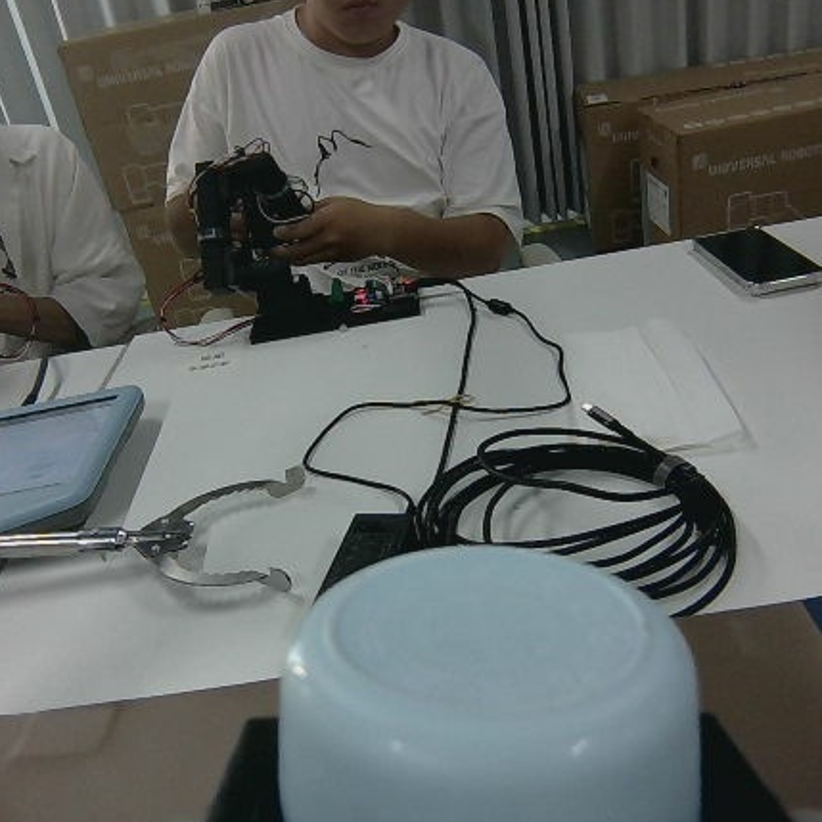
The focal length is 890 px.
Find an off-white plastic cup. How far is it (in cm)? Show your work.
Position in the image: (491, 704)
Edges: (280, 721), (698, 721)
Apparent span = 698 - 280 = 418 px
True span: about 5.4 cm
Depth = focal length * true span / apparent span = 890 * 5.4 / 418 = 11.5 cm
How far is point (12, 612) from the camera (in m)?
0.663
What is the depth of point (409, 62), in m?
1.353
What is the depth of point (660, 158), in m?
2.550
